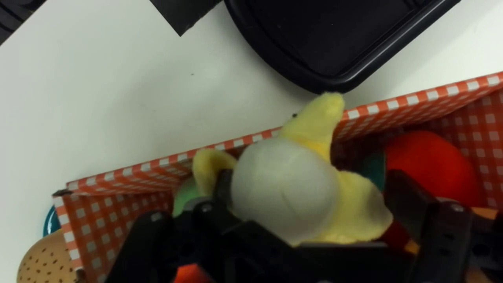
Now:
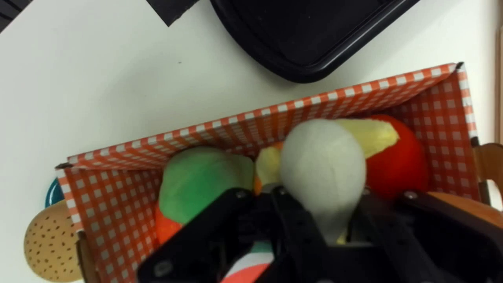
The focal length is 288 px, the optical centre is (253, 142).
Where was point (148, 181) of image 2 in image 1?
[157, 205]
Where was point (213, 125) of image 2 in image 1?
[235, 144]
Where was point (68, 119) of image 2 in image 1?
[70, 137]
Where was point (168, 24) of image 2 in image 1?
[180, 34]
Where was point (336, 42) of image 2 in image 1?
[364, 50]
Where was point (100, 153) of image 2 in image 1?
[104, 178]
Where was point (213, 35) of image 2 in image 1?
[228, 45]
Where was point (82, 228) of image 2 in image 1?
[82, 265]
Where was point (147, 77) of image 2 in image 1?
[157, 90]
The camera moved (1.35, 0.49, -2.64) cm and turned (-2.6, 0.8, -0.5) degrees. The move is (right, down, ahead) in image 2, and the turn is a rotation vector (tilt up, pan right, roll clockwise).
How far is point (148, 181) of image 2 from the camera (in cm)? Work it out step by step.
Match in image 1: (157, 205)
Lens distortion: small
With the camera's turn undone = (157, 205) rotated by (2.6, -0.8, 0.5) degrees = (153, 191)
Parallax in y = 191 - 181 = 10 px
Pixels from centre = 191 - 142 = 49 px
Depth = (focal length × move down - pixels from centre × move ahead) / parallax = (288 × 0.49 - 49 × (-2.64)) / 10 = (141.12 - (-129.36)) / 10 = 270.48 / 10 = 27.0 cm
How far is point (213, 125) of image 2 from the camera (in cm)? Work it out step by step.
Match in image 1: (235, 144)
Lens distortion: small
With the camera's turn undone = (235, 144) rotated by (2.6, -0.8, 0.5) degrees = (231, 131)
Parallax in x = 231 - 213 = 18 px
Pixels from centre = 231 - 253 = -22 px
Depth = (focal length × move right - pixels from centre × move ahead) / parallax = (288 × 1.35 - (-22) × (-2.64)) / 18 = (388.8 - 58.08) / 18 = 330.72 / 18 = 18.4 cm
